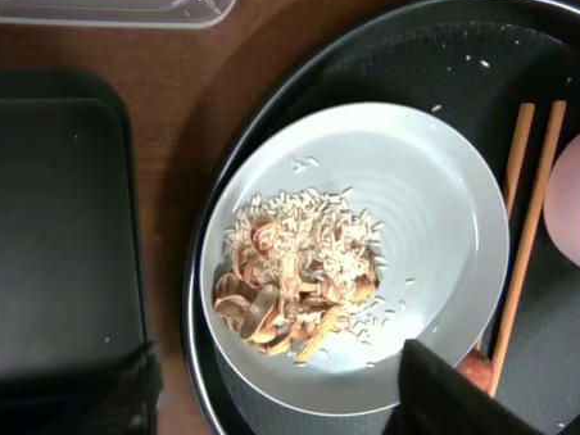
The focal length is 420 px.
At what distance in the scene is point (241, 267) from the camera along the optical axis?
23.3cm

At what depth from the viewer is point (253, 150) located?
222 millimetres

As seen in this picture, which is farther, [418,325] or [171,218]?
[418,325]

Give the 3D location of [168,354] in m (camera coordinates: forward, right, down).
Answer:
(0.246, -0.072, 0.082)

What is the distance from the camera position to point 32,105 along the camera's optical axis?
0.20m

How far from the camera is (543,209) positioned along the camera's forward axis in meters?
0.28

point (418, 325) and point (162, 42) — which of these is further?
point (418, 325)

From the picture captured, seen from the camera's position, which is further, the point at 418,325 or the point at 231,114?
the point at 418,325

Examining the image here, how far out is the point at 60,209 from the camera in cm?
21.6

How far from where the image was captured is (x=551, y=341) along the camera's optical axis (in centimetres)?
30.6

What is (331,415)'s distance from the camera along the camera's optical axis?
0.844 feet

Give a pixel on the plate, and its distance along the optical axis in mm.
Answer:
[411,176], 251 mm

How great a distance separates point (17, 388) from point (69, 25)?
19.7cm

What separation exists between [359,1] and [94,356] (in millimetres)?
250

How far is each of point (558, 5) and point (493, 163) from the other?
0.09 metres

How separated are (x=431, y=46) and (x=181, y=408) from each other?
0.26 m

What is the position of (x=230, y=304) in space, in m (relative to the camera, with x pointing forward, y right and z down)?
(0.234, -0.034, 0.049)

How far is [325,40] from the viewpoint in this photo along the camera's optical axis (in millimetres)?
231
